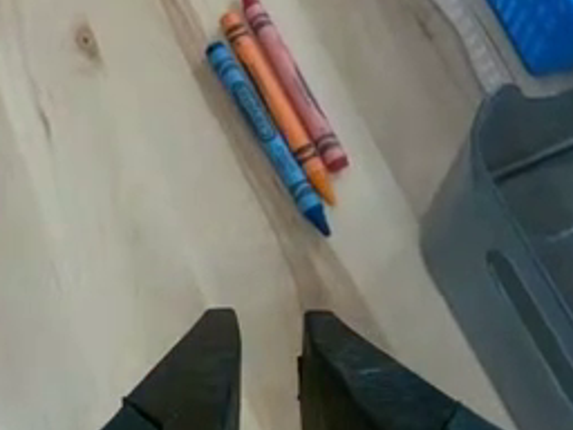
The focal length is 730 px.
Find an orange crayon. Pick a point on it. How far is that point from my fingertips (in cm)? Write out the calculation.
Where the fingertips would meet: at (284, 350), depth ~ 10.9 cm
Orange crayon: at (233, 30), depth ~ 30.2 cm
Forward = object depth - fingertip depth = 30.2 - 10.9 = 19.3 cm
Right of the fingertips ~ -0.2 cm
Down from the fingertips ~ -10.0 cm
Straight-line distance = sqrt(forward**2 + right**2 + down**2) = sqrt(19.3**2 + (-0.2)**2 + (-10.0)**2) = 21.7 cm
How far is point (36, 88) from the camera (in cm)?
29.5
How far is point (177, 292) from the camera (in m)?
0.269
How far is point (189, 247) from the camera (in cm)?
27.5
